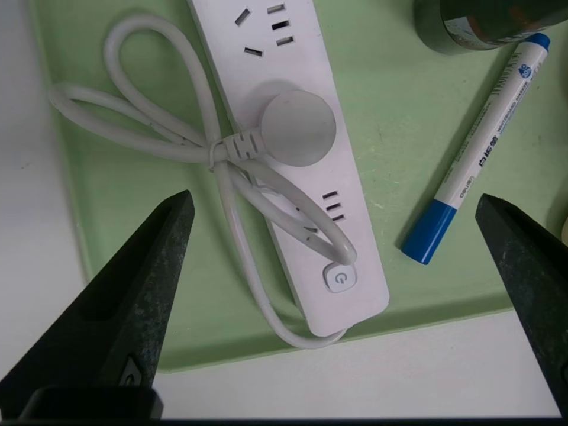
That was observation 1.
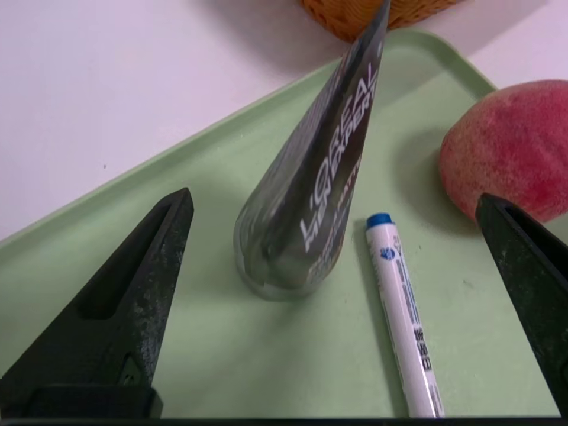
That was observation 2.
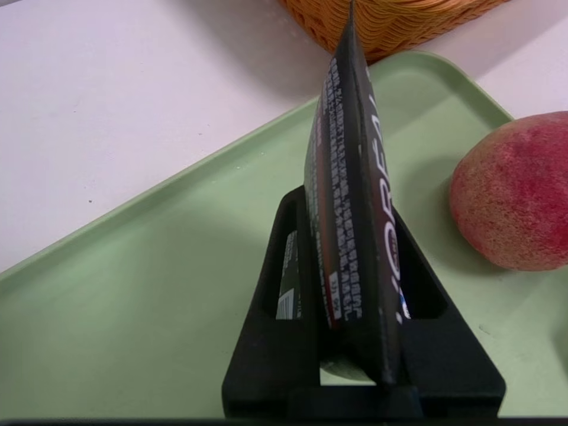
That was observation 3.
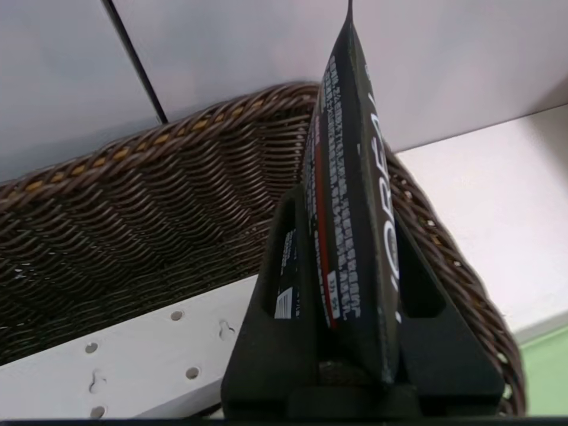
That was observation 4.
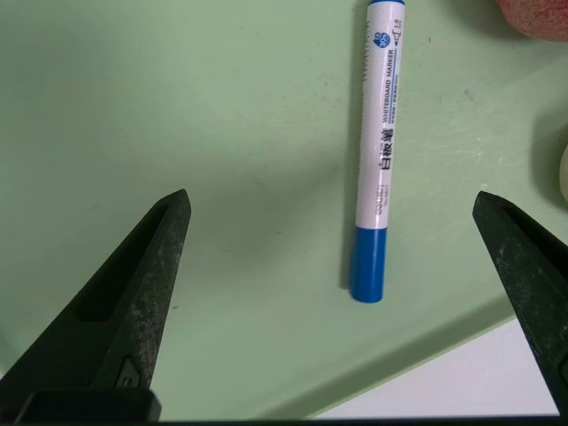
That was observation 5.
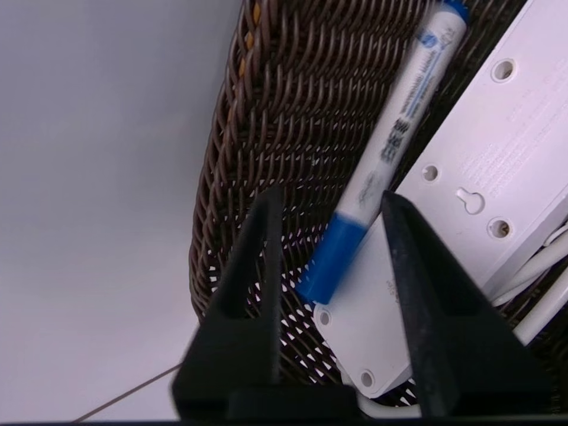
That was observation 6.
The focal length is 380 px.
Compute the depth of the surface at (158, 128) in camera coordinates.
about 18.3 centimeters
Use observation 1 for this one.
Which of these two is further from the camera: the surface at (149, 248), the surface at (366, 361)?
the surface at (366, 361)
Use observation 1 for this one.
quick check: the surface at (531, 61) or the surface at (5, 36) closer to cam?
the surface at (5, 36)
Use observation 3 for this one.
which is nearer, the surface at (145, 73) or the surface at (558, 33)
the surface at (145, 73)
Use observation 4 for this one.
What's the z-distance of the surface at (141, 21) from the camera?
about 16.4 centimeters
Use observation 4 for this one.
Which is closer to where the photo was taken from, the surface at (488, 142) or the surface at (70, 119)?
the surface at (70, 119)
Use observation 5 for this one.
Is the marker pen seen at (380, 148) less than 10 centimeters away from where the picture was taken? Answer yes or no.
no
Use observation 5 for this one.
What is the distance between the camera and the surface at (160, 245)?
about 9.7 centimeters
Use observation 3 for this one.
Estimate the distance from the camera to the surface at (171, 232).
about 19.2 centimeters
